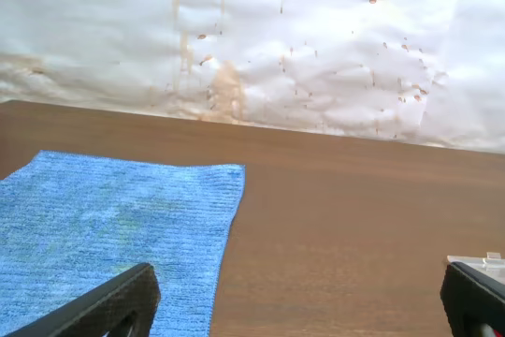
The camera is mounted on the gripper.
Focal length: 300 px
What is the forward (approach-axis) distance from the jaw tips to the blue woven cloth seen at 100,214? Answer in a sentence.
The fingertips would draw even with the blue woven cloth seen at 100,214 after a forward move of 20.2 centimeters.
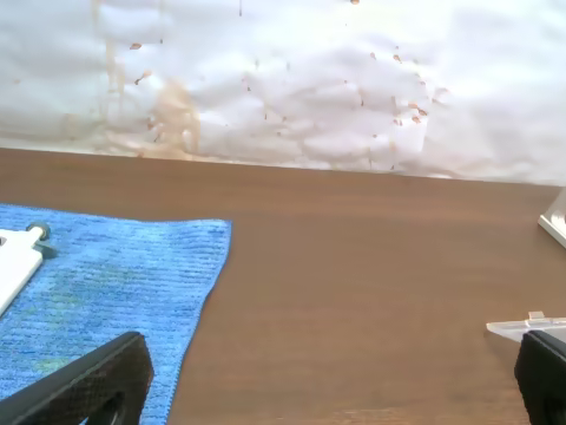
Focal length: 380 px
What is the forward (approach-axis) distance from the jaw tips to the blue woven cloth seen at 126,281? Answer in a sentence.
The fingertips would draw even with the blue woven cloth seen at 126,281 after a forward move of 20.1 centimeters.
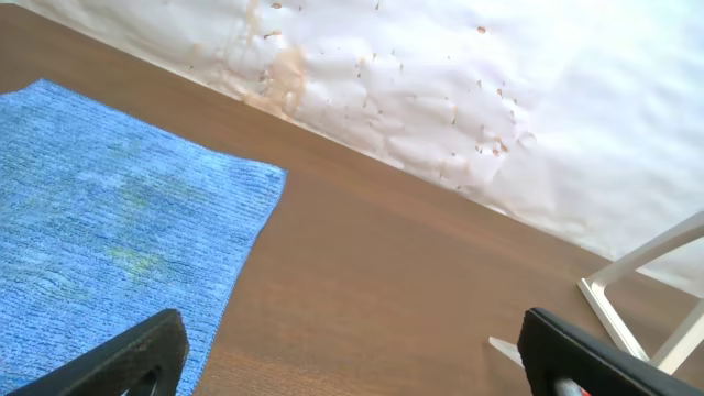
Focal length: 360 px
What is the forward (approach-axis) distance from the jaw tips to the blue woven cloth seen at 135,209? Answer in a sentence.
The fingertips would draw even with the blue woven cloth seen at 135,209 after a forward move of 19.5 centimeters.
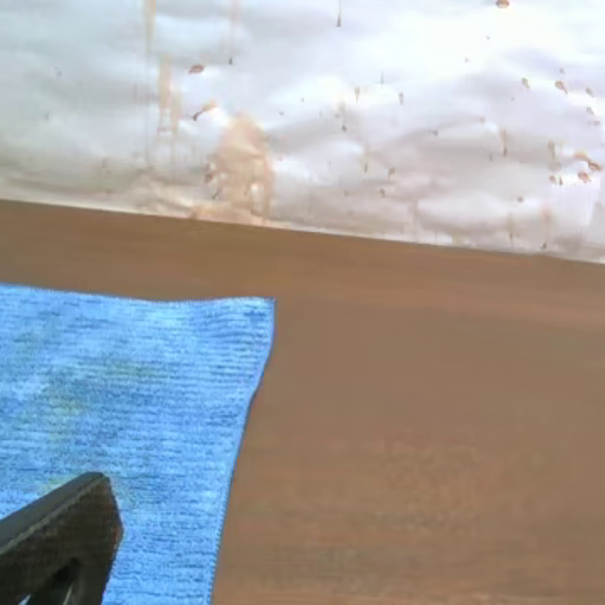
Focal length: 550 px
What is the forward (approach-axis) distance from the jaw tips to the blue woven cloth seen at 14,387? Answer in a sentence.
The fingertips would draw even with the blue woven cloth seen at 14,387 after a forward move of 20.3 centimeters.
